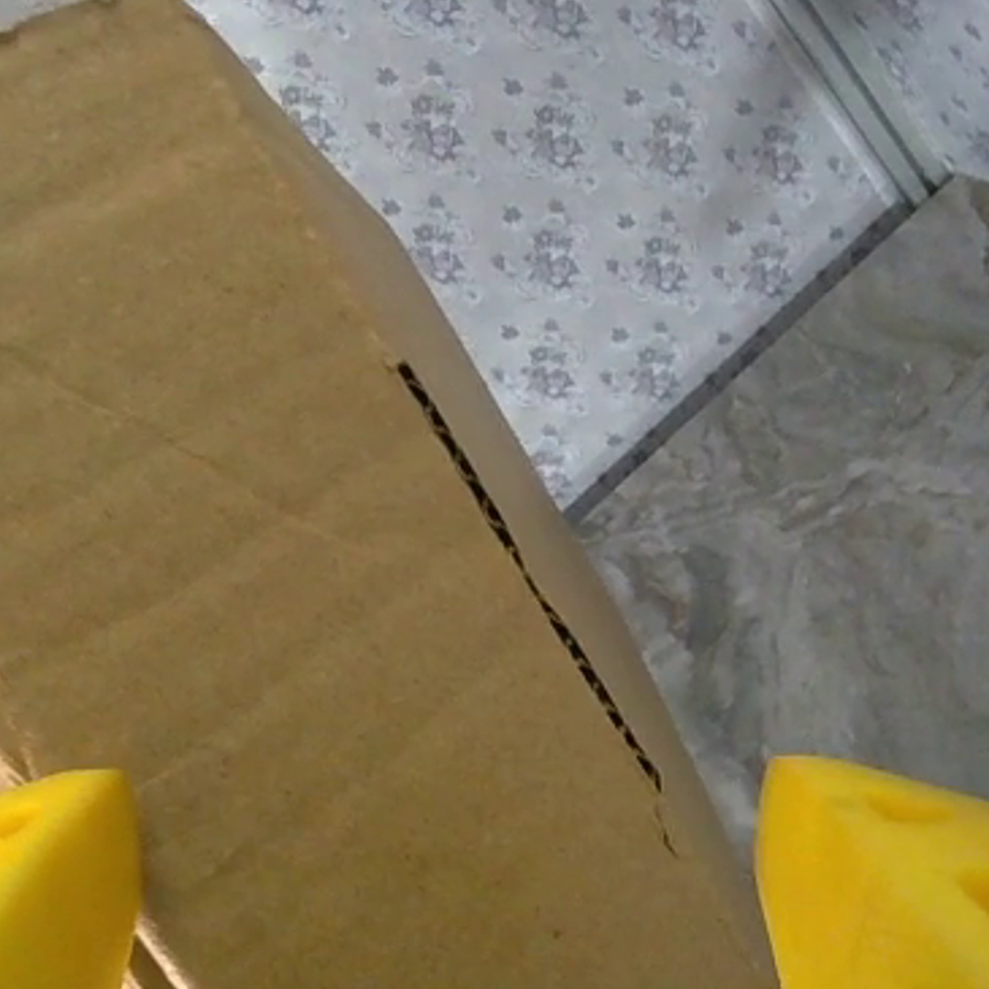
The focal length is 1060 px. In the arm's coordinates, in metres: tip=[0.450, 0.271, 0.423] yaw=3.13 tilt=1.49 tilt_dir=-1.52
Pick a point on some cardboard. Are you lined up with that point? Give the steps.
Cardboard: pixel (28, 426)
Spot straight below the gripper: below the image
Offset right in the image: about -0.018 m
Offset up in the image: about 0.030 m
Image right, in the arm's axes = (cos(yaw), sin(yaw)) = (cos(3.13), sin(3.13)) = (-1.000, 0.012)
Image up, in the arm's axes = (-sin(yaw), cos(yaw)) = (-0.012, -1.000)
Move = offset right * image right + offset up * image up = -0.018 * (-1.000, 0.012) + 0.030 * (-0.012, -1.000) = (0.018, -0.030) m
Target = tip + move = (0.450, 0.271) + (0.018, -0.030) = (0.468, 0.241) m
Distance to move = sqrt(0.018^2 + (-0.030)^2) = 0.035 m
Lined up (within 0.02 m)? 0.035 >= 0.02, so no
